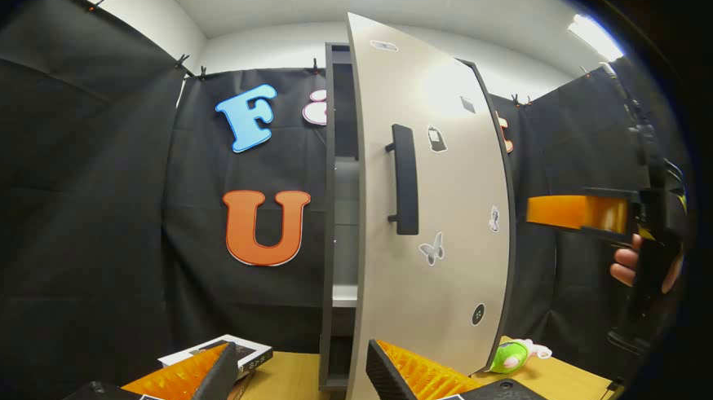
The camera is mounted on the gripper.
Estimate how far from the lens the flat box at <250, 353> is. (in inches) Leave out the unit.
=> 18.2
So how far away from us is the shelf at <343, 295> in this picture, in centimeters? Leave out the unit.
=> 39.8
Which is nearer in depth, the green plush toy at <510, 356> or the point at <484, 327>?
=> point at <484, 327>
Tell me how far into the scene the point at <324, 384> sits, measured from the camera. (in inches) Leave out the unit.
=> 13.7
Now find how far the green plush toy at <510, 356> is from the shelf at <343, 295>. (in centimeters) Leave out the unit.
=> 49.4
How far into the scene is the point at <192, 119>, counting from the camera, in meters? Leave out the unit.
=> 0.852
